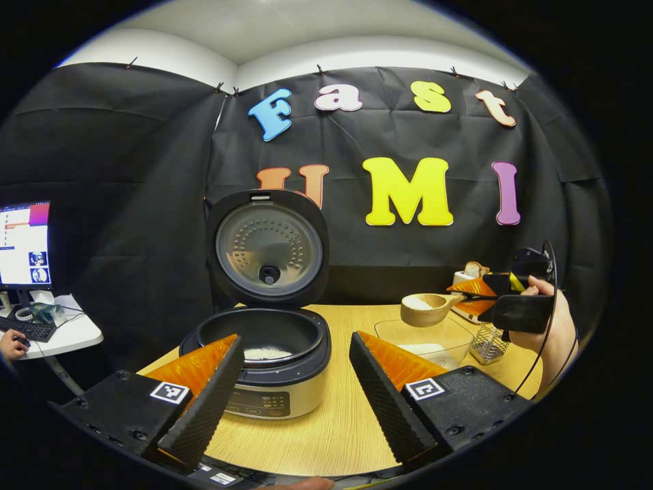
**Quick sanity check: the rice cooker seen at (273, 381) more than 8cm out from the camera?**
Yes.

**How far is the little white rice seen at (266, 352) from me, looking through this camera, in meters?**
0.322m.

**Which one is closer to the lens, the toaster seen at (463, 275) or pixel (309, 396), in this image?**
Pixel (309, 396).

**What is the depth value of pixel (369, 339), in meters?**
0.127m.

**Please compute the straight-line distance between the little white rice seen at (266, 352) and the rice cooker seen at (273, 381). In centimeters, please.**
16.2cm.

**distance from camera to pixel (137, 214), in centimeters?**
62.2cm.

